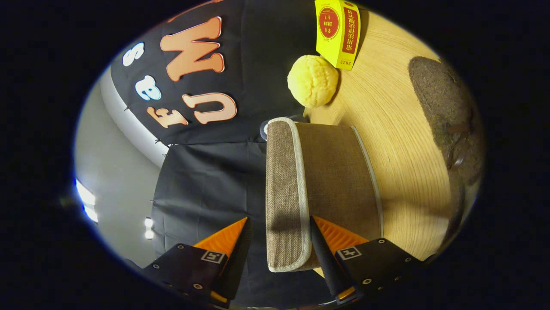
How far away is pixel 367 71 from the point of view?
0.179 meters

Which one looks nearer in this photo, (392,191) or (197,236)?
(392,191)

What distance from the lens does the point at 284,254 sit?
4.64 inches

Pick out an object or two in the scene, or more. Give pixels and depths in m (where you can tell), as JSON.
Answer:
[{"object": "bench", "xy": [399, 142], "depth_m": 0.140}, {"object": "yellow carton", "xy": [339, 32]}, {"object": "storage box", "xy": [326, 181], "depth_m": 0.185}, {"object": "dark brown fuzzy shoe", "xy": [446, 116]}]

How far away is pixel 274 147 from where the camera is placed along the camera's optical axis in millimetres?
191

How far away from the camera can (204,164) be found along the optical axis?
1007 mm

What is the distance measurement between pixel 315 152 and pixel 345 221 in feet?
0.403

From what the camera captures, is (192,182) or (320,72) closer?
(320,72)

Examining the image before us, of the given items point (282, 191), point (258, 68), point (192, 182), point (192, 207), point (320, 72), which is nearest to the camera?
point (282, 191)

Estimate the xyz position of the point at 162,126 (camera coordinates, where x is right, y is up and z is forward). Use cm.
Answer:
(-94.6, 31.6, 81.9)

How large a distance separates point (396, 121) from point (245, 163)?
95.9cm

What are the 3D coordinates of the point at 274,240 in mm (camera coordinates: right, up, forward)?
(-5, -98, 128)

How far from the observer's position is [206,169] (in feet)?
3.241

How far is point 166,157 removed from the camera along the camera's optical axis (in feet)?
3.443

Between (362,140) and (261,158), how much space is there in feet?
2.729

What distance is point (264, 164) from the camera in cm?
99.3

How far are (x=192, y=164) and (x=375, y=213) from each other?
3.966ft

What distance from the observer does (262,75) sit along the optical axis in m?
0.525
